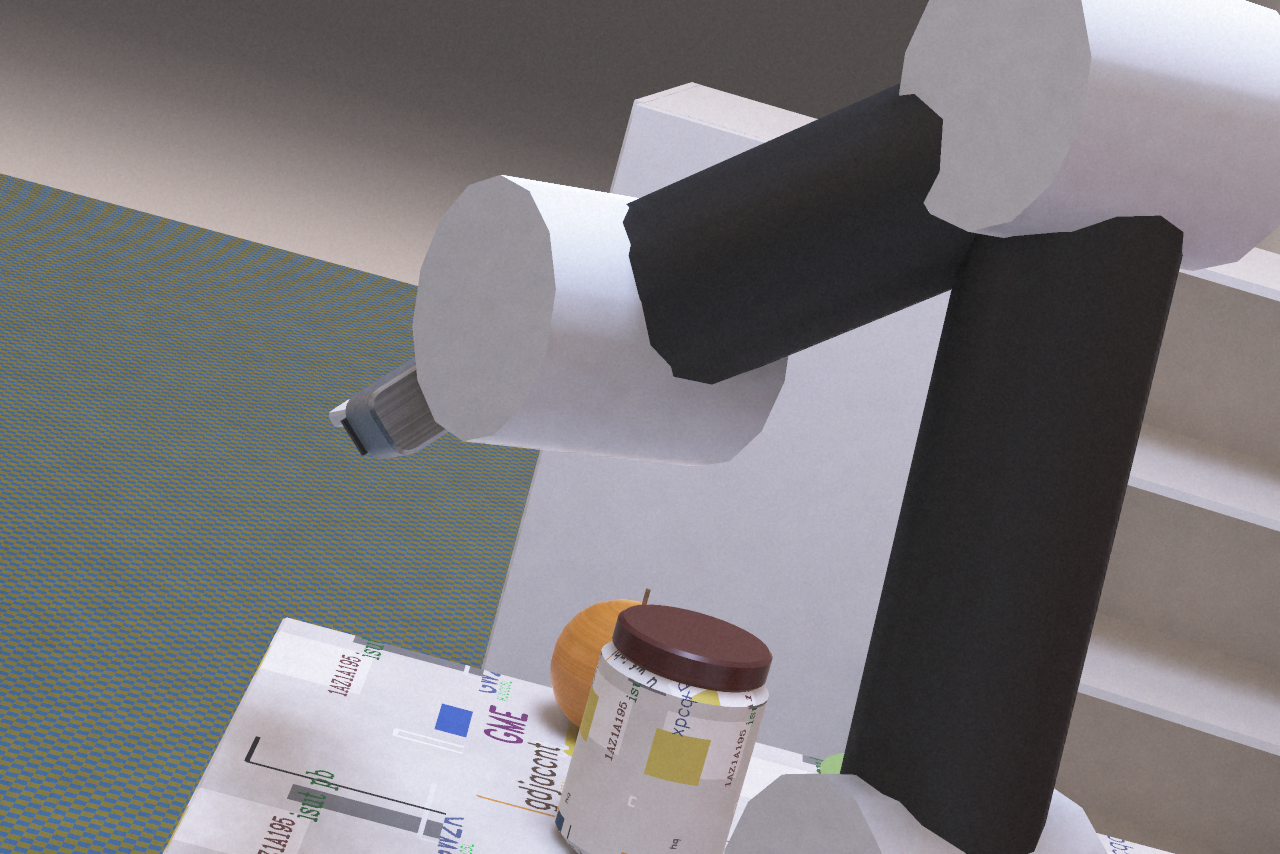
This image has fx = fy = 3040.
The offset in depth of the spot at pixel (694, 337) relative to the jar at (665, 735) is -0.4 meters.
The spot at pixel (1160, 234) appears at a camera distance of 1.0 meters.
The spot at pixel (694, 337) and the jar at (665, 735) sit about 0.4 meters from each other.
